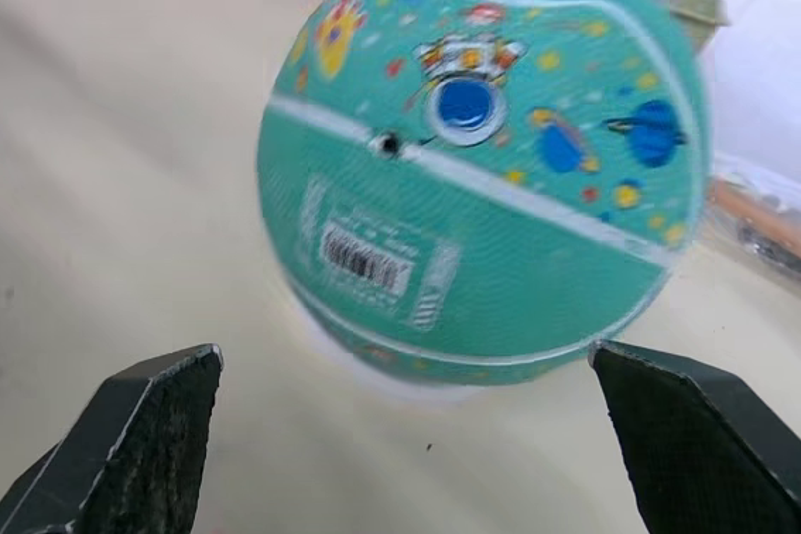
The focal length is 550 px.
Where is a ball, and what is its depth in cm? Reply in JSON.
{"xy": [452, 139], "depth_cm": 15.1}
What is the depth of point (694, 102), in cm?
16.2
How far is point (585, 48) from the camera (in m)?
0.15
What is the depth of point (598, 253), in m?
0.16
